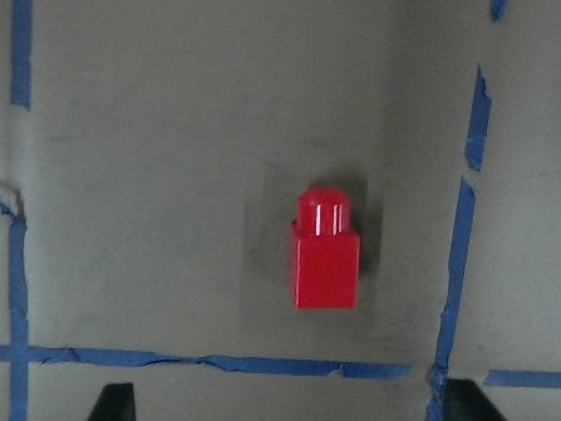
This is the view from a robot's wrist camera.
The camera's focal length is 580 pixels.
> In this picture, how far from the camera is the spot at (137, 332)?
Approximately 12.7 inches.
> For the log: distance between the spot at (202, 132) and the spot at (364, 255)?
Approximately 4.4 inches.
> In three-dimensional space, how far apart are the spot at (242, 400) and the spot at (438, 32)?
Approximately 9.0 inches.
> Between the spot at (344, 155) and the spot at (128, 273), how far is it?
Approximately 5.2 inches.
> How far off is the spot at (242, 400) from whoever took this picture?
Approximately 13.3 inches.
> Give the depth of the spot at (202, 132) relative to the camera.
Approximately 11.8 inches.
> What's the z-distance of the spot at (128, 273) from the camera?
Approximately 12.3 inches.
